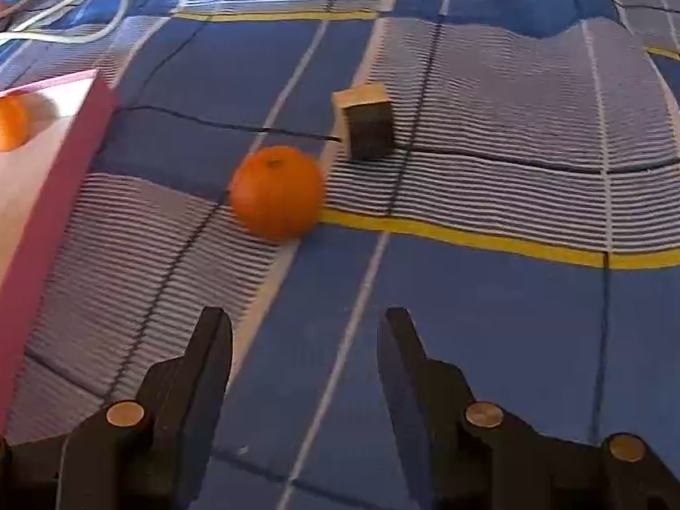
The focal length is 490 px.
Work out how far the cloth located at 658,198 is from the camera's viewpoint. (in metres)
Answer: 0.172 m
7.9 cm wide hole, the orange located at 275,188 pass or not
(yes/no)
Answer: yes
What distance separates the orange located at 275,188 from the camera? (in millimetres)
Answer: 194 mm
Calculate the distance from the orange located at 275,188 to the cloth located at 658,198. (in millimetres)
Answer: 166 mm
